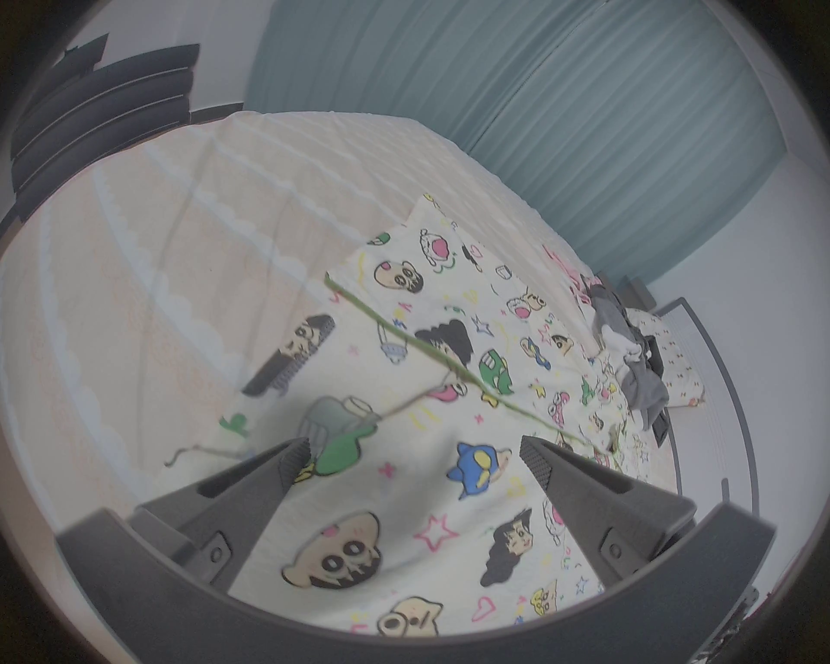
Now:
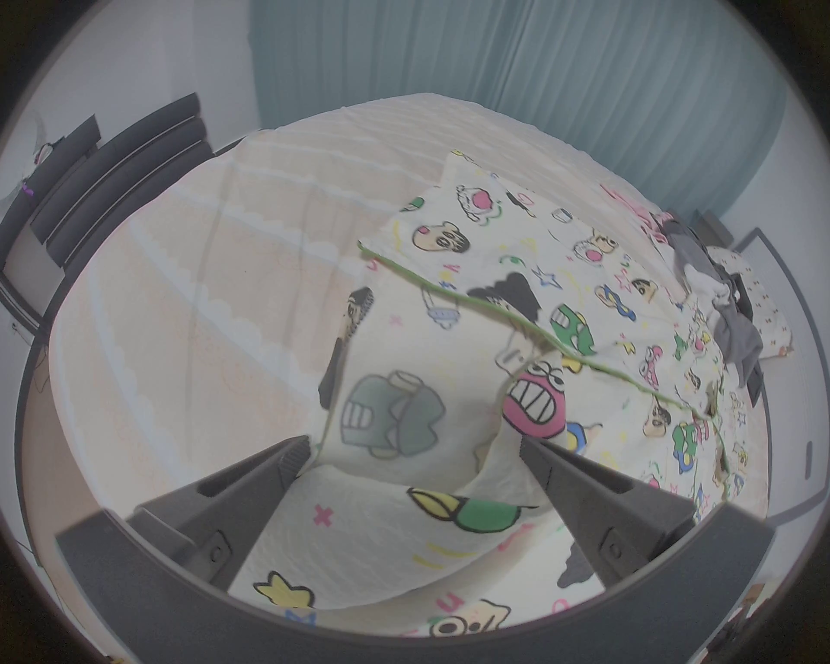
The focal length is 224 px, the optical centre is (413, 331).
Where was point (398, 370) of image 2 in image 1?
[352, 396]
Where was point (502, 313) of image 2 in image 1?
[440, 355]
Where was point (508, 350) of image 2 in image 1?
[442, 386]
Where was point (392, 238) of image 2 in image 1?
[356, 271]
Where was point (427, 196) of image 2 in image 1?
[394, 233]
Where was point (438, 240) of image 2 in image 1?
[397, 278]
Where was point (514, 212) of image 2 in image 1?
[465, 266]
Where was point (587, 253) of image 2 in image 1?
[516, 310]
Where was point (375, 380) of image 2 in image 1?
[331, 402]
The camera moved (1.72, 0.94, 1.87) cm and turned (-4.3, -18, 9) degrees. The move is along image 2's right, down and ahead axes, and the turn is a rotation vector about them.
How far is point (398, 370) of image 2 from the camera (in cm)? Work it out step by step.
In image 1: (352, 396)
Lens distortion: small
Corrected for the turn = (352, 396) rotated by (4.3, 18, -9) degrees = (433, 379)
Parallax in x = 433 − 398 = 35 px
Pixels from centre = 433 − 413 = 20 px
Depth = (focal length × move right − pixels from centre × move ahead) ÷ parallax = (224 × 1.72 − 20 × 1.87) ÷ 35 = (385.28 − 37.4) ÷ 35 = 347.88 ÷ 35 = 9.9 cm
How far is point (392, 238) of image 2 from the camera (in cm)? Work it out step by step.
In image 1: (356, 271)
Lens distortion: small
Corrected for the turn = (356, 271) rotated by (4.3, 18, -9) degrees = (417, 259)
Parallax in x = 417 − 392 = 25 px
Pixels from centre = 417 − 413 = 4 px
Depth = (focal length × move right − pixels from centre × move ahead) ÷ parallax = (224 × 1.72 − 4 × 1.87) ÷ 25 = (385.28 − 7.48) ÷ 25 = 377.8 ÷ 25 = 15.1 cm
